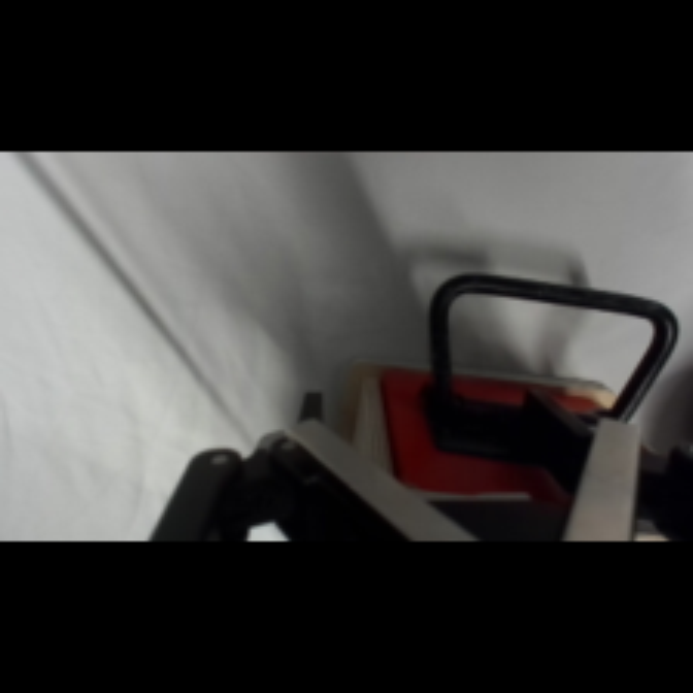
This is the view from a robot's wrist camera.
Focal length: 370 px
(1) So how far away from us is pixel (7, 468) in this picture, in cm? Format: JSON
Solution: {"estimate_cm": 23.5}
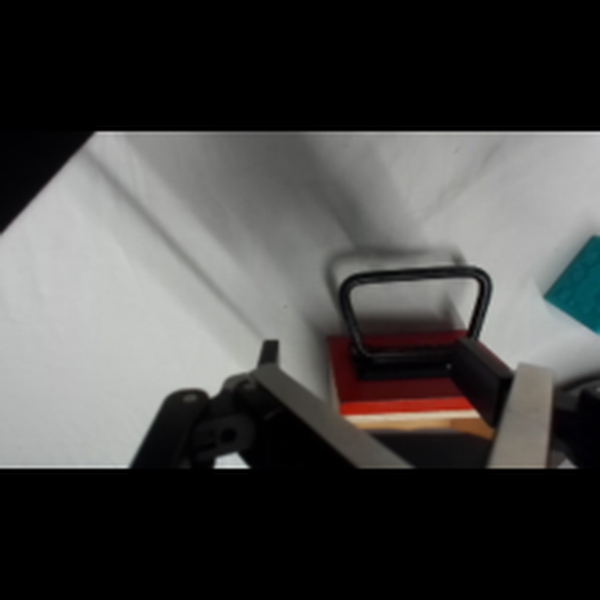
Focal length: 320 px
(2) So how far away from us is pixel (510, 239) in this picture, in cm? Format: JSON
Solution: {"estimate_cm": 23.4}
